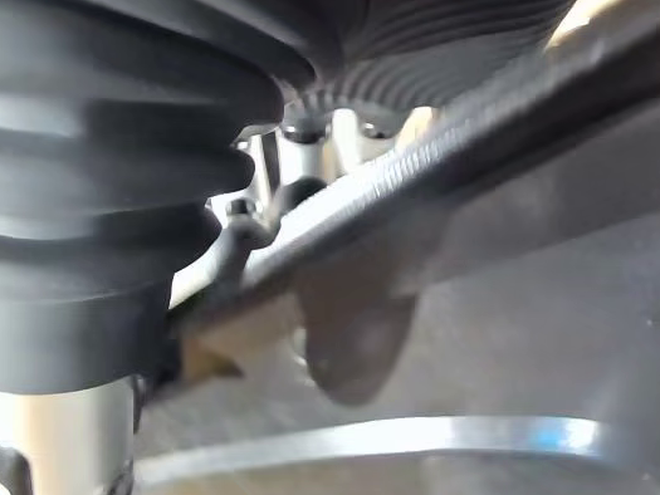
Need depth of point (458, 190) from the camera. Use cm.
~8.2 cm
Need depth of point (599, 304) from the camera. Use cm.
~8.7 cm
Need depth of point (632, 442) from the camera. Use cm.
~9.6 cm
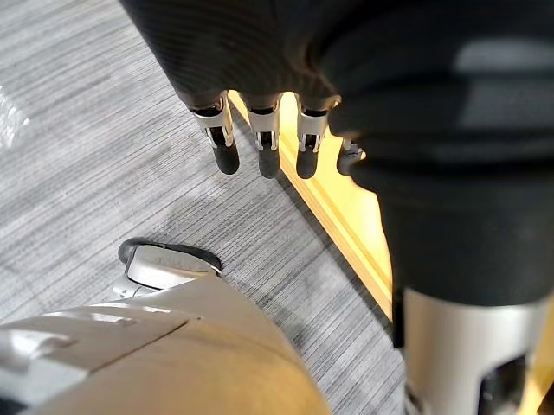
Need depth of point (429, 243) from the camera. Use cm.
~5.9 cm
Need depth of point (210, 377) from the camera. Use cm.
~11.0 cm
Need depth of point (86, 143) from the camera. Use cm.
~50.8 cm
